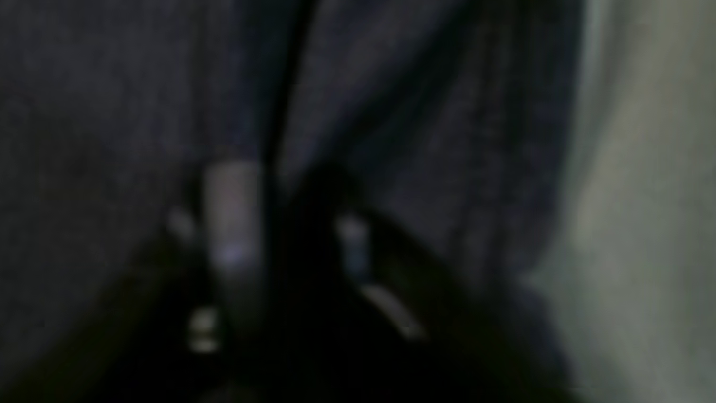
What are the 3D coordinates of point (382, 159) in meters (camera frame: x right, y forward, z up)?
(0.005, 0.110, 0.008)

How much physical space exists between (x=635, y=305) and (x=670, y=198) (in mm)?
22

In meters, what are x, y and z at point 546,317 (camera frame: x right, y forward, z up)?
(0.034, 0.101, -0.022)

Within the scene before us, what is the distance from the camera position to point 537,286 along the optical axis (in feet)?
0.332

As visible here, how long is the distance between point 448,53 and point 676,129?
0.154 feet

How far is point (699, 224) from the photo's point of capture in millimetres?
107

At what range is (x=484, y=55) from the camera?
0.114m

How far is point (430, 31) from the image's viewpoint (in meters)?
0.114

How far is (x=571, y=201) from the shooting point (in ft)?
0.348

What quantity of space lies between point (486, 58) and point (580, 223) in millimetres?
38

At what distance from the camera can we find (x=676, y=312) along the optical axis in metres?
0.103

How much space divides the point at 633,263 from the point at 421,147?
46mm

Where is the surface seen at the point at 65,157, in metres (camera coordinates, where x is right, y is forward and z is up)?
(-0.076, 0.128, 0.012)

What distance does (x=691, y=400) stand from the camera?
99mm

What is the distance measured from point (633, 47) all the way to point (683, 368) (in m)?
0.064

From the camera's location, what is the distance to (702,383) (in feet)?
0.326

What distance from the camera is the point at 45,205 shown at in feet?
0.409

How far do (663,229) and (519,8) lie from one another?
0.172ft
